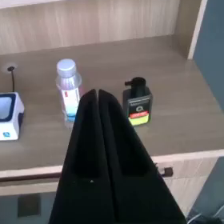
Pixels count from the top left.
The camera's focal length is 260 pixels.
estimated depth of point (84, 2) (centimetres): 79.0
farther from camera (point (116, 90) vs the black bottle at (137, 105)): point (116, 90)
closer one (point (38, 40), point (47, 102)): point (47, 102)
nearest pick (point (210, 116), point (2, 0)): point (2, 0)
